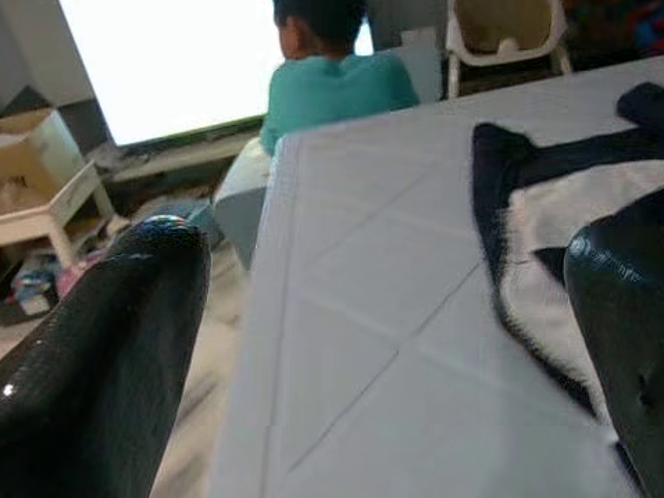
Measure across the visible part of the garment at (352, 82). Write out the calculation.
True size ≈ 26.8 cm
Edge pixels: (268, 112), (403, 65)
Size in the image = √((403 − 268)² + (112 − 65)²) = 143 px
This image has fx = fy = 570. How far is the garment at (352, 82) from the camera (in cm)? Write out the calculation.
Depth = focal length × true size / size in the image = 570 × 26.8 / 143 = 106.8 cm
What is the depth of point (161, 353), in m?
0.08
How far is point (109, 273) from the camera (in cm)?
7.3
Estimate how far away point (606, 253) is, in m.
0.09
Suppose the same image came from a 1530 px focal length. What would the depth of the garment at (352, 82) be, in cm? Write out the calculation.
Depth = focal length × true size / size in the image = 1530 × 26.8 / 143 = 286.7 cm
